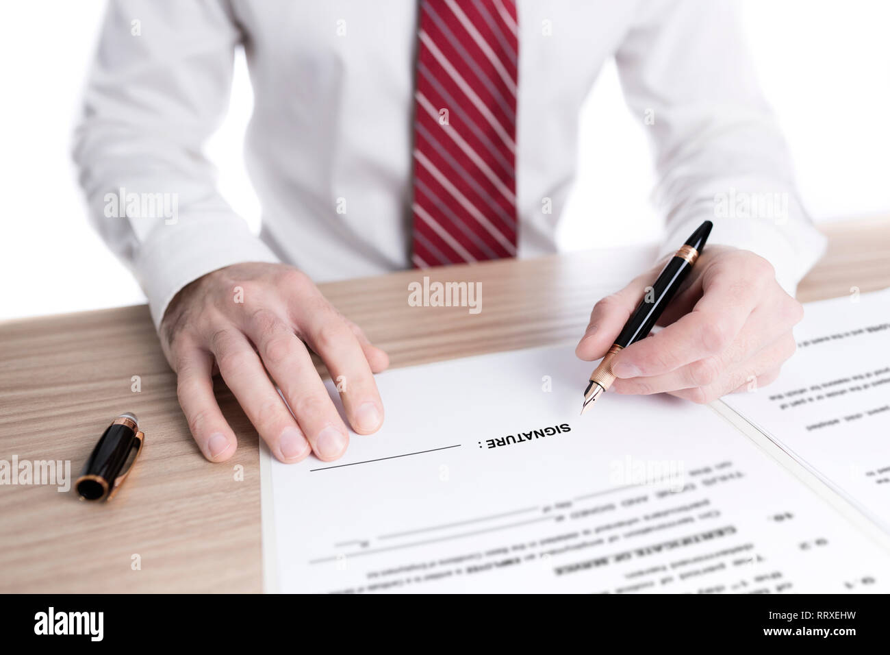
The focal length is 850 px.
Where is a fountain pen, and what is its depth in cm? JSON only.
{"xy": [649, 310], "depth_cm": 44.8}
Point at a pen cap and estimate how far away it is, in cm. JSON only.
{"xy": [109, 459], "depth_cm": 39.9}
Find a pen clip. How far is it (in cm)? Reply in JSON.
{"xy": [129, 468], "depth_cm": 41.3}
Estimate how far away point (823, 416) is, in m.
0.432
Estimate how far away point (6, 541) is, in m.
0.376
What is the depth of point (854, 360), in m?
0.481
